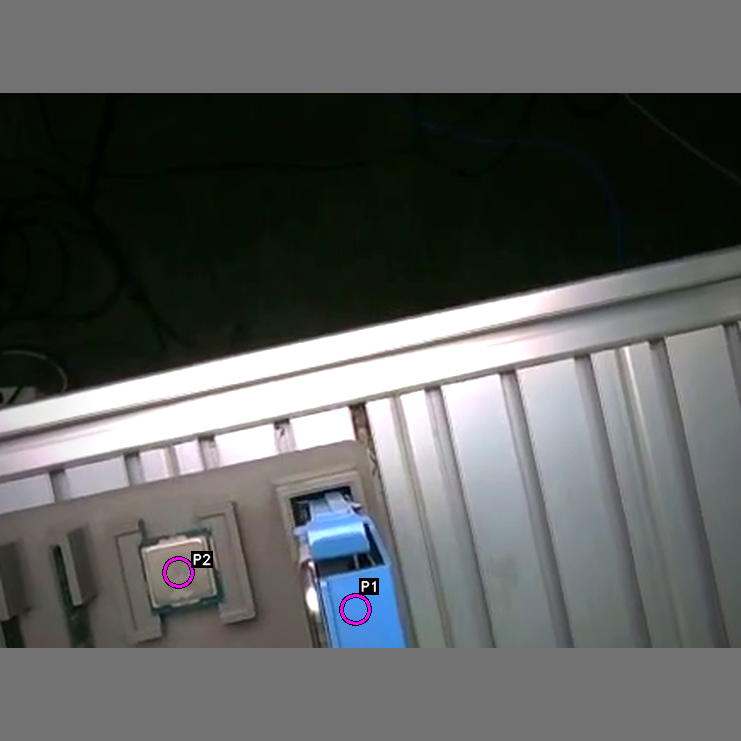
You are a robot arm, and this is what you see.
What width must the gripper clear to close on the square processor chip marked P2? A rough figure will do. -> 4 cm
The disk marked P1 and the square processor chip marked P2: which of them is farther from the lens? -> the square processor chip
